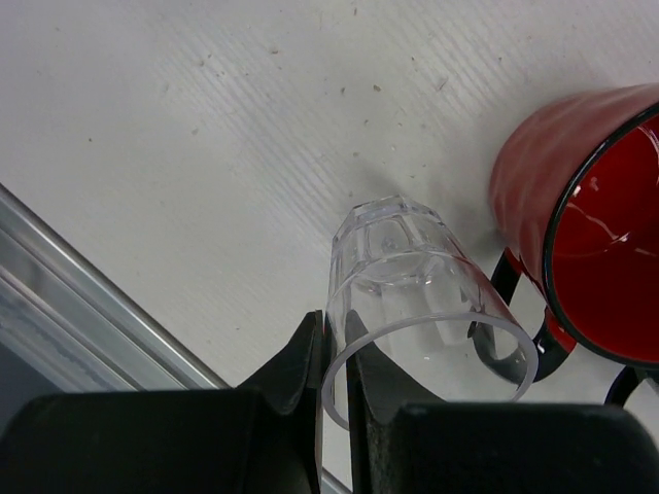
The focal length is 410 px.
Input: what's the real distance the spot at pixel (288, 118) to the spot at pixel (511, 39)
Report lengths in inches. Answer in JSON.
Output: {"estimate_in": 4.1}
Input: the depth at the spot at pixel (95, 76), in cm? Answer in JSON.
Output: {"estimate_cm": 19.4}
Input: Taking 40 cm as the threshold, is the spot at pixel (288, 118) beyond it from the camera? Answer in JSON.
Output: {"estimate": false}
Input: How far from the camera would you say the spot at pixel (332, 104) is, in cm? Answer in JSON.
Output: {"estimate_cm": 18.9}
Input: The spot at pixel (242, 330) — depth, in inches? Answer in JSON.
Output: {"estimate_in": 9.6}
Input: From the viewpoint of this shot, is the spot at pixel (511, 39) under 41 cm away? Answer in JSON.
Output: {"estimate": true}
